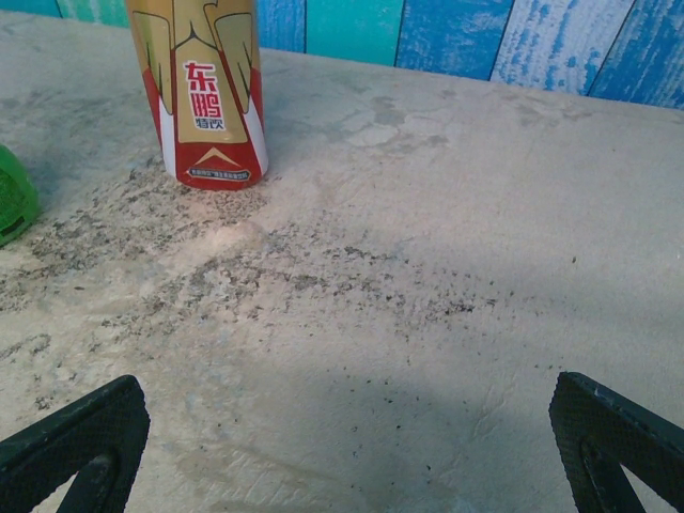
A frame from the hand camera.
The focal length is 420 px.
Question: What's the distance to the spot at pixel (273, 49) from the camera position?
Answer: 0.423 m.

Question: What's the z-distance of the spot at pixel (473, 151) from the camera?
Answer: 0.319 m.

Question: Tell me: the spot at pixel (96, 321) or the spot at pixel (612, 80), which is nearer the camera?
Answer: The spot at pixel (96, 321).

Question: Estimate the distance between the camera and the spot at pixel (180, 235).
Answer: 0.244 m.

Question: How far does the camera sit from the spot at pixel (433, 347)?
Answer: 0.204 m.

